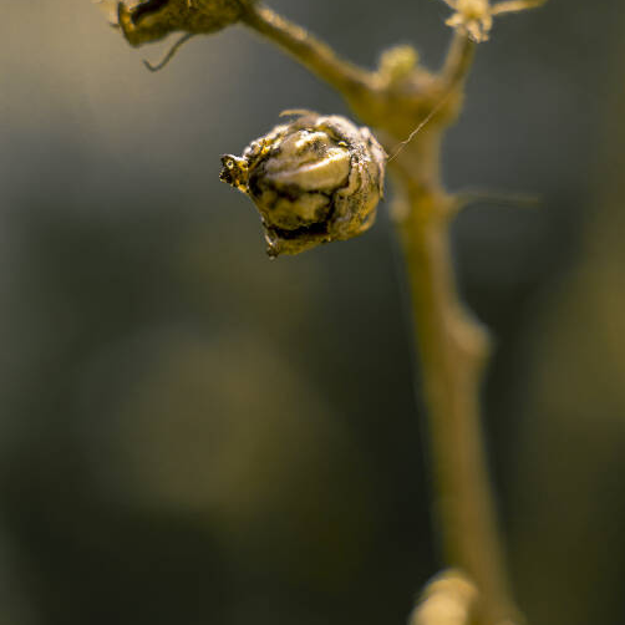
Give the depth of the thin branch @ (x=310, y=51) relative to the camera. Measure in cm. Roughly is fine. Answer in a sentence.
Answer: The thin branch @ (x=310, y=51) is at a depth of 10 cm.
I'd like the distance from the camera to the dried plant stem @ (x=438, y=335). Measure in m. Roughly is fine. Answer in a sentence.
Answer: The z-distance from the camera to the dried plant stem @ (x=438, y=335) is 0.11 m.
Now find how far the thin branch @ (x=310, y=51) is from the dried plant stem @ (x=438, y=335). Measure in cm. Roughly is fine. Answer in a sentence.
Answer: The distance separating the dried plant stem @ (x=438, y=335) and the thin branch @ (x=310, y=51) is roughly 3 cm.
